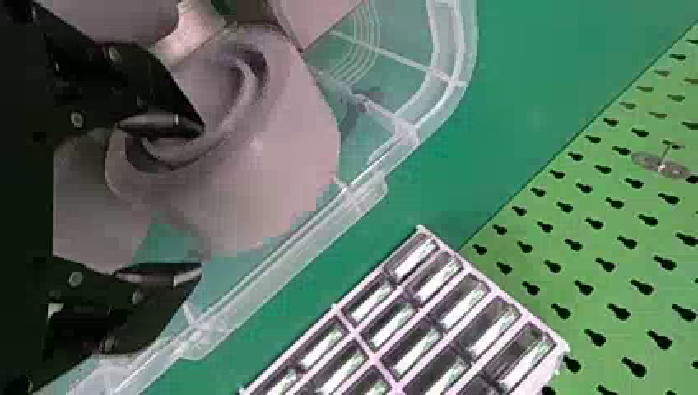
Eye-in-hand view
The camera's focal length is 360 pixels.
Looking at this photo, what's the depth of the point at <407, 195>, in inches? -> 17.8 in
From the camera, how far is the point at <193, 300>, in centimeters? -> 16.3 cm
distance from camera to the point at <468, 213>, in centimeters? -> 57.2 cm
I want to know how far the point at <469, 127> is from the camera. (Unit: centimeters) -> 45.3 cm
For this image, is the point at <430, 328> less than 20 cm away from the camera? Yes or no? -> No
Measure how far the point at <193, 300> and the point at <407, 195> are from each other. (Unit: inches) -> 12.9 in
